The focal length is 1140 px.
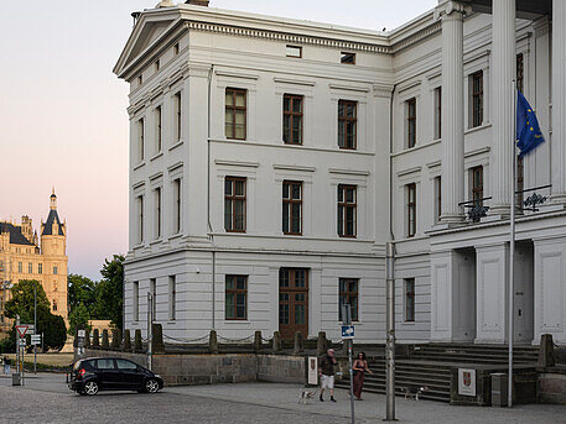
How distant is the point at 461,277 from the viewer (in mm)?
40708

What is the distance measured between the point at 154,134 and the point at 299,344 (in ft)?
59.8

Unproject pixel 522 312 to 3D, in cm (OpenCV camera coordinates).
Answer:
(781, 327, 3708)

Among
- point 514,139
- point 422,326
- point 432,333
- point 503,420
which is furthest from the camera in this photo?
point 422,326

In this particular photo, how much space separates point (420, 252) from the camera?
2123 inches

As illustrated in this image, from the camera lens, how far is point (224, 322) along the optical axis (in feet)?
175

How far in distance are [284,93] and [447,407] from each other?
28.4 metres

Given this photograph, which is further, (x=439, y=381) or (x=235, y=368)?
(x=235, y=368)

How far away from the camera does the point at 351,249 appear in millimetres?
56511

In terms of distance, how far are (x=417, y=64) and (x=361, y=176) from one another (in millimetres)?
6373

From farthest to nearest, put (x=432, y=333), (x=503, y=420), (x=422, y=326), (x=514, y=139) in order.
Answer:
1. (x=422, y=326)
2. (x=432, y=333)
3. (x=514, y=139)
4. (x=503, y=420)

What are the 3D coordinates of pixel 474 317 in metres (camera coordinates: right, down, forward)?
(6.96, 3.81, 41.17)

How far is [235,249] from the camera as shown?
53875 millimetres

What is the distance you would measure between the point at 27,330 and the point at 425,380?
101 feet

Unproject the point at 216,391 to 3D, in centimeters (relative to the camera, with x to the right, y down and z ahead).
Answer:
(-235, 633, 4023)

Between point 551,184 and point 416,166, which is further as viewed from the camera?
point 416,166

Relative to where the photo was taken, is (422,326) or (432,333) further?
(422,326)

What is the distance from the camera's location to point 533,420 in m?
24.8

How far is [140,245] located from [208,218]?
9.70m

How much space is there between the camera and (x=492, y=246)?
125 ft

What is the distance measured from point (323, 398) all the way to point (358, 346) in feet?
57.9

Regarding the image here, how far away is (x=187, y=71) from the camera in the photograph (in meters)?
53.5

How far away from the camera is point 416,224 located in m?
55.2
